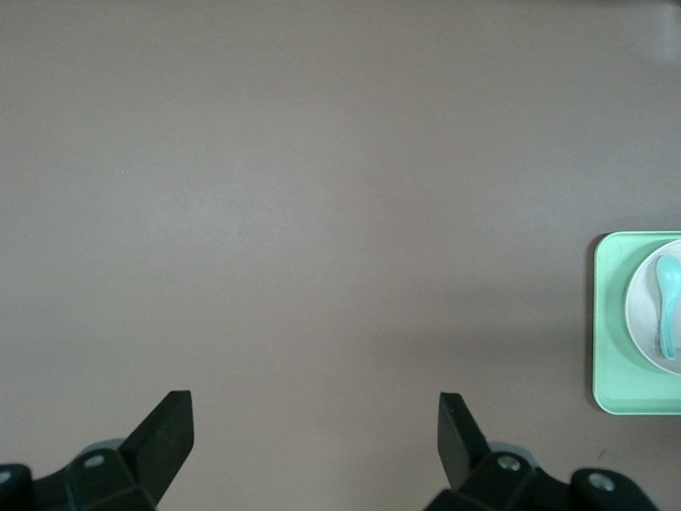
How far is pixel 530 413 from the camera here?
0.62 metres

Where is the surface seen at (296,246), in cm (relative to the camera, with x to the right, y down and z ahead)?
(-6.5, -1.3, 62.4)

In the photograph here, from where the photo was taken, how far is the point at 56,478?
104mm

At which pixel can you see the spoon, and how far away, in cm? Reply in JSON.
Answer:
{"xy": [669, 302], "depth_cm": 59.3}

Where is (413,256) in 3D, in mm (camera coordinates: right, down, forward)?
(108, 2, 619)

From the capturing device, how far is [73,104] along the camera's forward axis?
2.070 ft

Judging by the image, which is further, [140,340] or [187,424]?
[140,340]

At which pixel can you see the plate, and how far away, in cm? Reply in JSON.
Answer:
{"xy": [642, 311], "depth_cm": 60.0}

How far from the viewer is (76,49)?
630 millimetres

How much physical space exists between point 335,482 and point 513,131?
585 mm

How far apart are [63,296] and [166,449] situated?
0.63 meters

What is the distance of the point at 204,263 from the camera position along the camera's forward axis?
2.061ft

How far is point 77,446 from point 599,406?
79.1 cm

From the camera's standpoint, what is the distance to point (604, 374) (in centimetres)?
60.9

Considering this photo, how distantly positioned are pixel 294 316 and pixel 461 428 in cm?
51.5

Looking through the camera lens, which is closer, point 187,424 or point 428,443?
point 187,424

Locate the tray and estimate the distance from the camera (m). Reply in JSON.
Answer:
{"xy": [612, 323], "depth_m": 0.608}

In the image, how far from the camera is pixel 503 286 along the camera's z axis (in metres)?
0.62

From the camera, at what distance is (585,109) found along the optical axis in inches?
24.01
